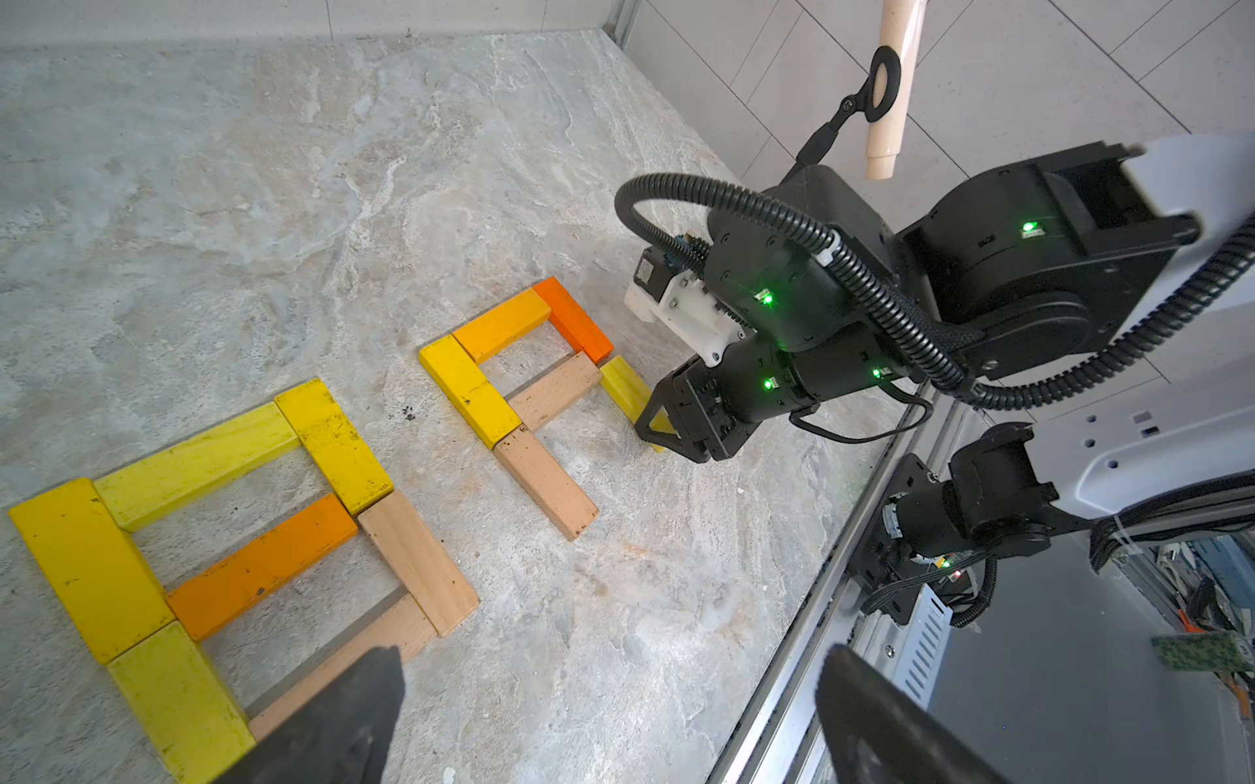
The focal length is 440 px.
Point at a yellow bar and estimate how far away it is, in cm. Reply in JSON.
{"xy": [206, 461], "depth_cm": 25.5}
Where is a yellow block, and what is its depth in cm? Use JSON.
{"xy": [189, 714], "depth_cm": 21.0}
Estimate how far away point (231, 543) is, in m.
0.254
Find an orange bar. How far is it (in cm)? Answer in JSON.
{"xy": [216, 597], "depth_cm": 23.1}
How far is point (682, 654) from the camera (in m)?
0.327
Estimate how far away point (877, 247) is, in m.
0.190
